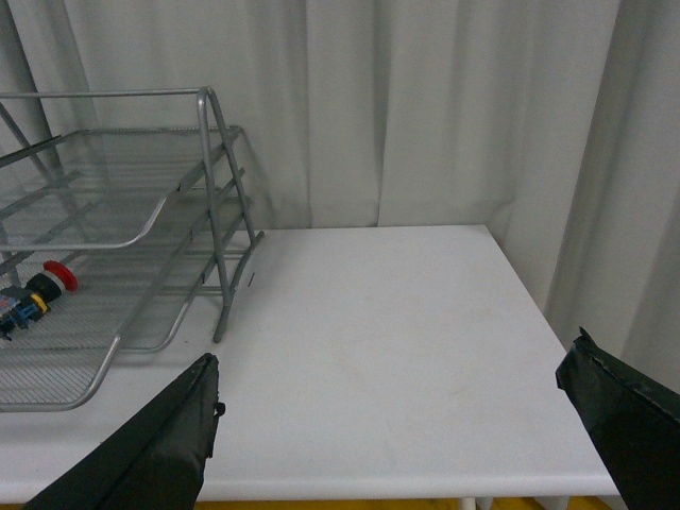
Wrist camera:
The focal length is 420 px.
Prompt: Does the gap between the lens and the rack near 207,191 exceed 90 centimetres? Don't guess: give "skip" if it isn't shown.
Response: No

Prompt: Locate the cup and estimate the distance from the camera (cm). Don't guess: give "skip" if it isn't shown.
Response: skip

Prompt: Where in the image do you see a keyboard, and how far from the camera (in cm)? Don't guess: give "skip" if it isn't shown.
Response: skip

